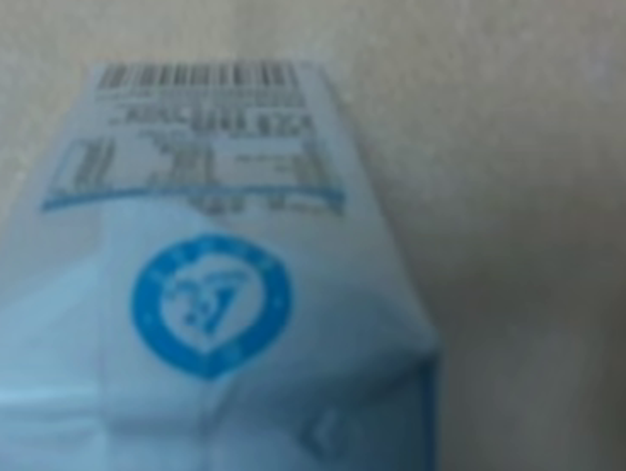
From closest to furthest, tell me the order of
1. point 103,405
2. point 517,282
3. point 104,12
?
point 103,405 → point 104,12 → point 517,282

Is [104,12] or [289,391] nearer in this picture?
[289,391]

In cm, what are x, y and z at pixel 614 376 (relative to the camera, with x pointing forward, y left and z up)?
(21.7, -6.2, -2.9)

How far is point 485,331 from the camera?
21.1 centimetres

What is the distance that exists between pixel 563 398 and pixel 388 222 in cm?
5.4

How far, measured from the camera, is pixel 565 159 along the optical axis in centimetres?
20.1

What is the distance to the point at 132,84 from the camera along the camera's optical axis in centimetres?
18.2

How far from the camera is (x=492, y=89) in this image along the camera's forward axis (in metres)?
0.19

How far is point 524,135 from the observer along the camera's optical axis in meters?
0.20

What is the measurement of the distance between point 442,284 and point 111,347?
129 millimetres

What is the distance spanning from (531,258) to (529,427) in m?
0.04

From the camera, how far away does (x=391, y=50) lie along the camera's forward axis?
190 millimetres

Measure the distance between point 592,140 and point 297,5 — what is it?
0.06 m

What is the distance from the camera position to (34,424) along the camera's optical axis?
0.274ft

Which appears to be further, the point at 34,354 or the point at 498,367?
the point at 498,367

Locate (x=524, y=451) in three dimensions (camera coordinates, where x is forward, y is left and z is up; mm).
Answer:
(222, -44, -45)

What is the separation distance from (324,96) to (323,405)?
108mm

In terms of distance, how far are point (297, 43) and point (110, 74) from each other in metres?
0.03

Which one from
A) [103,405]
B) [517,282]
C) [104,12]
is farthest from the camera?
[517,282]

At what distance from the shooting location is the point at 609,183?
0.20m

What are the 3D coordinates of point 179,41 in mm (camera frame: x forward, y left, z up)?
(186, 24, 35)

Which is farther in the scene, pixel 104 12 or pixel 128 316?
pixel 104 12

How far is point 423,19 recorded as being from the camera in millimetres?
189
